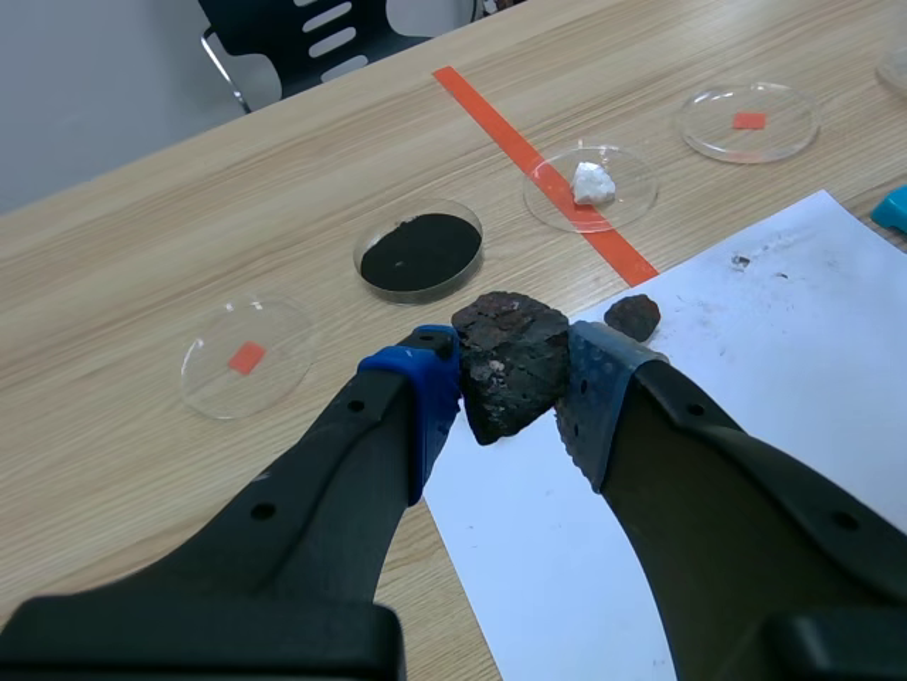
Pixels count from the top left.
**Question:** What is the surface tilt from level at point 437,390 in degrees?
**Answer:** approx. 90 deg

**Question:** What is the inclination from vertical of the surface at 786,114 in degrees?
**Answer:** approx. 90 deg

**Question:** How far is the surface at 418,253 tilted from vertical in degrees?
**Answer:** approx. 88 deg

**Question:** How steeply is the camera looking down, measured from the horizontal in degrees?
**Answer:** approx. 51 deg

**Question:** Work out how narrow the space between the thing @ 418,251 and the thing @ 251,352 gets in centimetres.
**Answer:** approx. 4.4 cm

